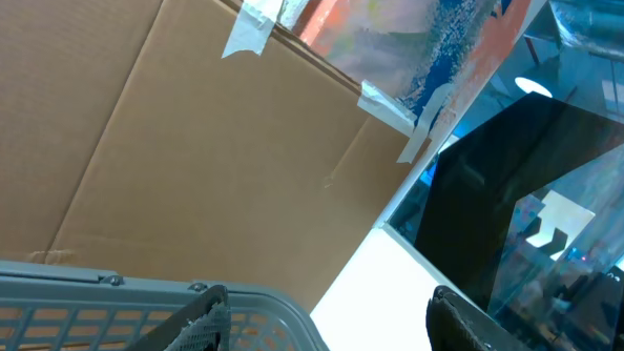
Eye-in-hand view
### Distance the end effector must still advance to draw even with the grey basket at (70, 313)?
0.175m ahead.

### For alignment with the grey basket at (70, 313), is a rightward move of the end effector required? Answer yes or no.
No

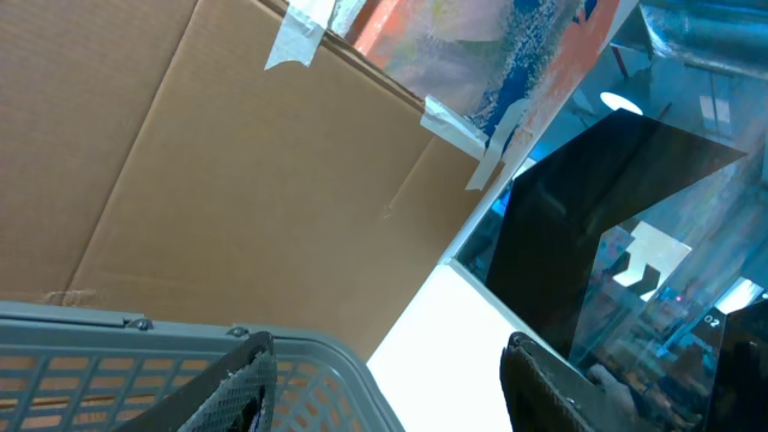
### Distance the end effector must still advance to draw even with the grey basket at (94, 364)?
0.176m ahead.

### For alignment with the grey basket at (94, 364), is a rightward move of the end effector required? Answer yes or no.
No

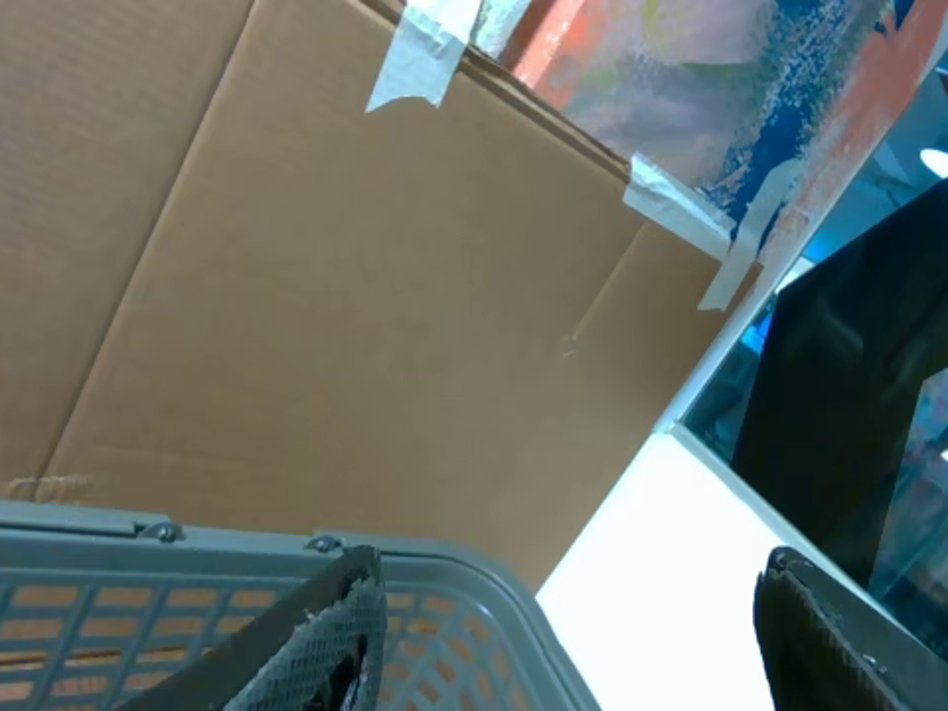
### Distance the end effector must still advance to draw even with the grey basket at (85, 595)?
0.187m ahead.

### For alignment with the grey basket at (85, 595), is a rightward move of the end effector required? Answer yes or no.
No

